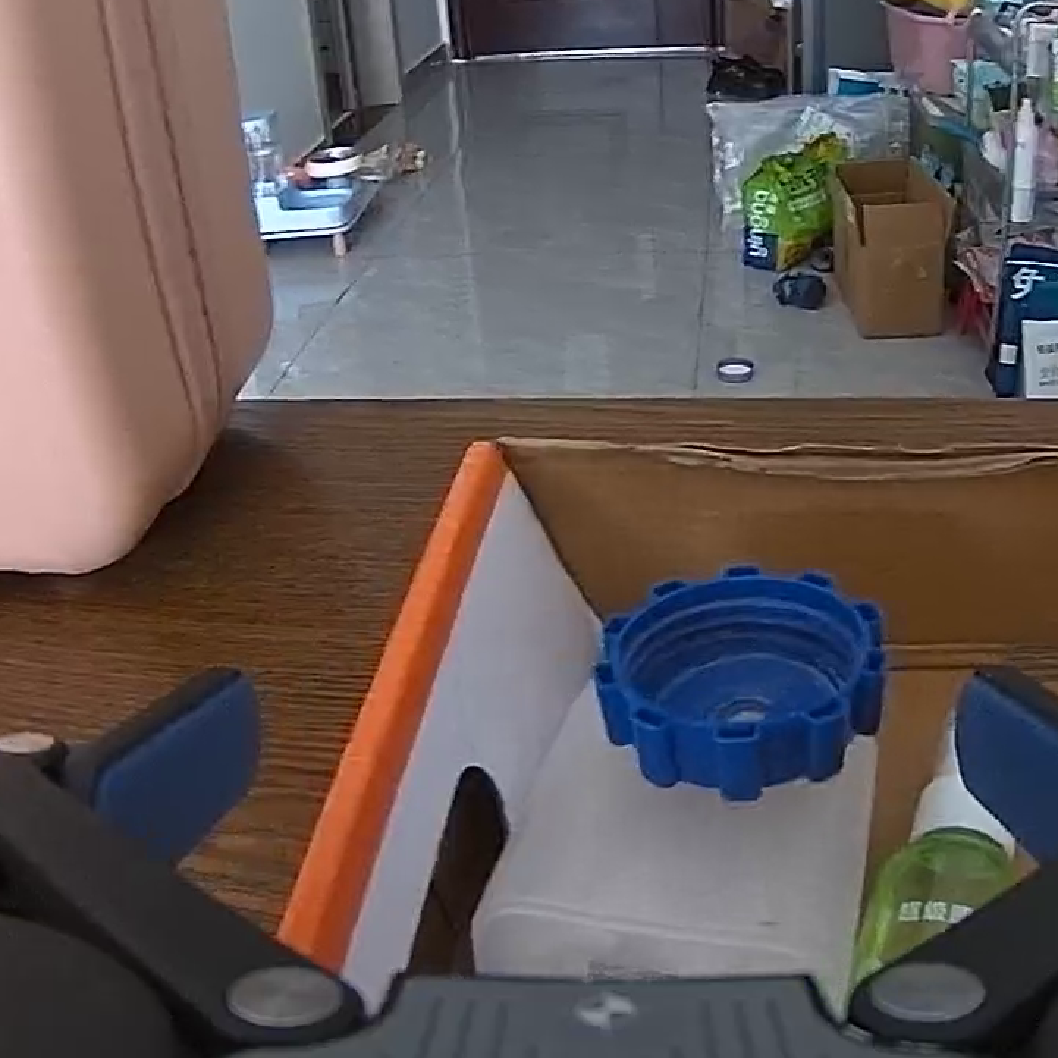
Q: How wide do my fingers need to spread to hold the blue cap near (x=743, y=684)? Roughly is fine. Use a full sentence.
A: A gripper closing on the blue cap near (x=743, y=684) needs an opening of about 0.05 meters.
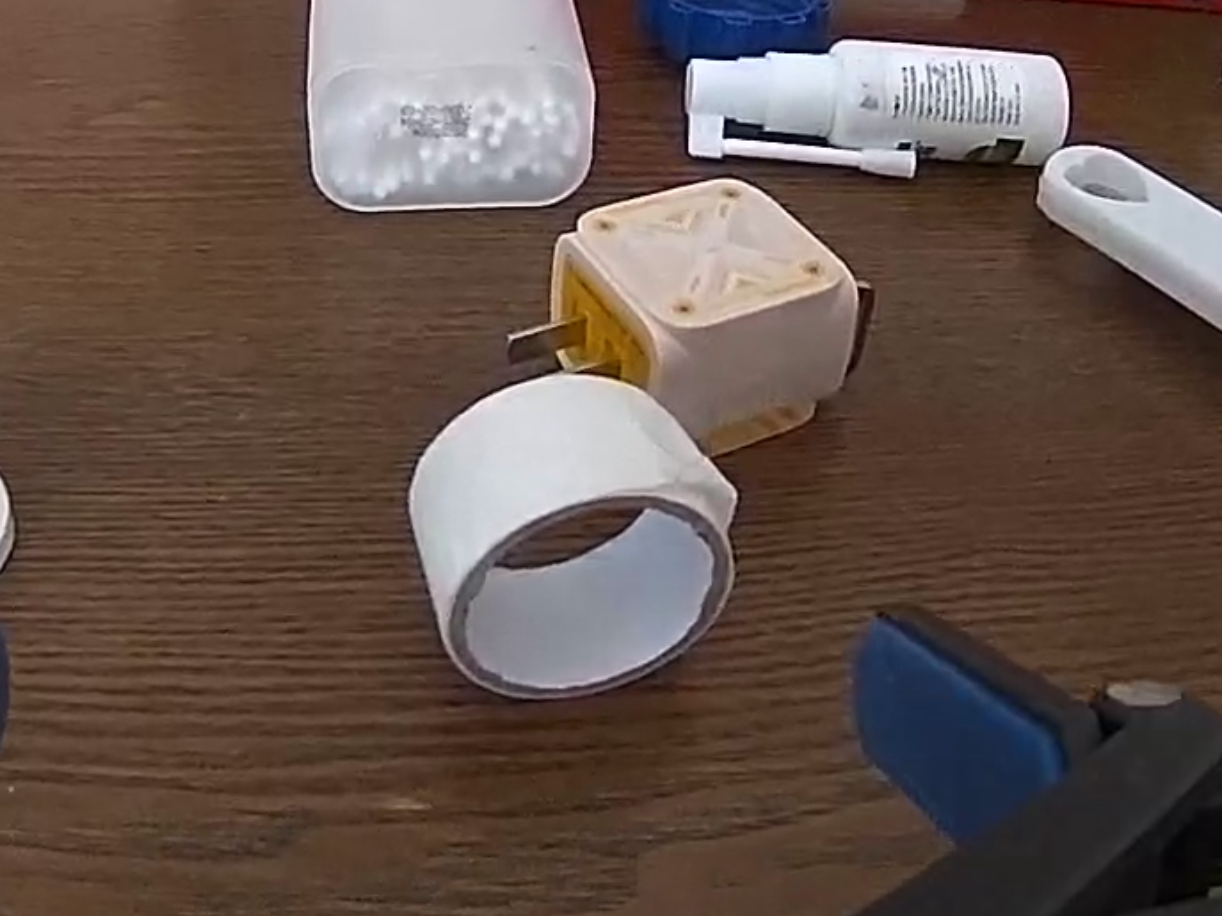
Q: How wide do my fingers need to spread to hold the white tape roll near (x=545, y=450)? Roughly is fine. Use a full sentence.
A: A gripper closing on the white tape roll near (x=545, y=450) needs an opening of about 0.04 meters.
